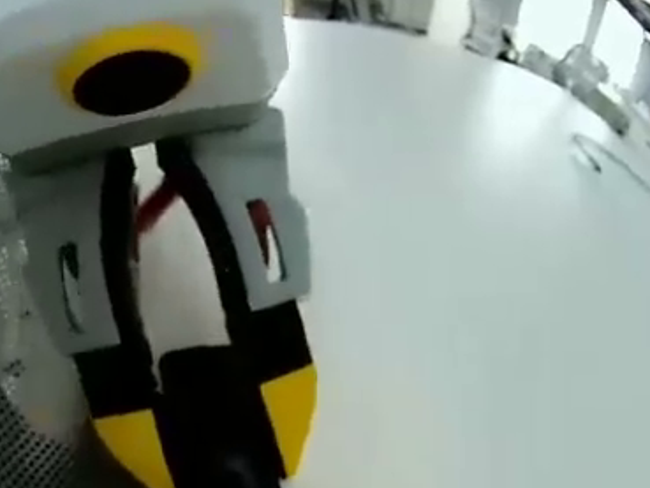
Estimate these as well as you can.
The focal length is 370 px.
The remote near column 198, row 397 sits 123 millimeters from the camera.
The distance from the camera to the tabletop near column 515, row 314 is 214 millimeters.
The distance of the remote near column 198, row 397 from the spot at pixel column 524, row 443 is about 166 millimeters.
